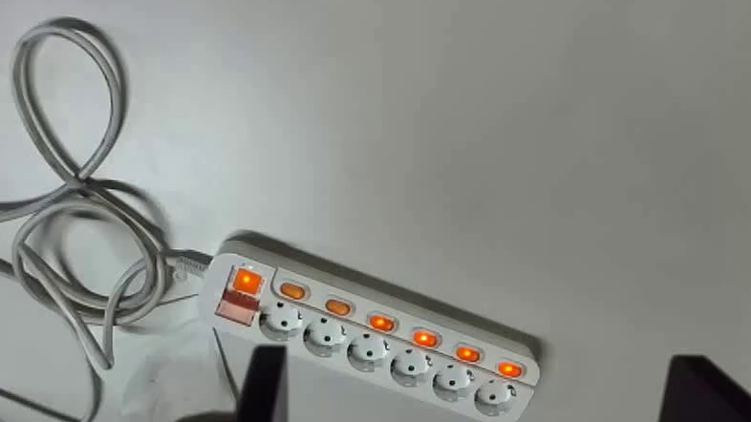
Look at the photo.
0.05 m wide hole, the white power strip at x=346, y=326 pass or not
nope
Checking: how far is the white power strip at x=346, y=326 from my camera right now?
62.7 cm
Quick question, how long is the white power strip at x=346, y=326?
31.5 cm
